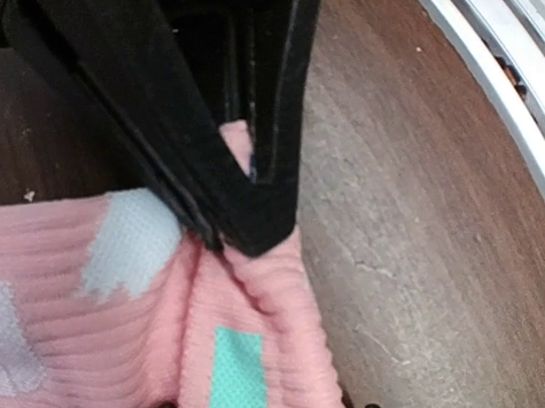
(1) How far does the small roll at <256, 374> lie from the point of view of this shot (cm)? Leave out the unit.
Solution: 8.4
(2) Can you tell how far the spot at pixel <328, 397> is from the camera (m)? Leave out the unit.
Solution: 0.082
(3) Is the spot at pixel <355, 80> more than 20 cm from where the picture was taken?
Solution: No.
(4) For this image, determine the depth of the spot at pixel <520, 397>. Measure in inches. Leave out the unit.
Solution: 3.9
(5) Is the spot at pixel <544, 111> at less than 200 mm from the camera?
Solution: Yes.
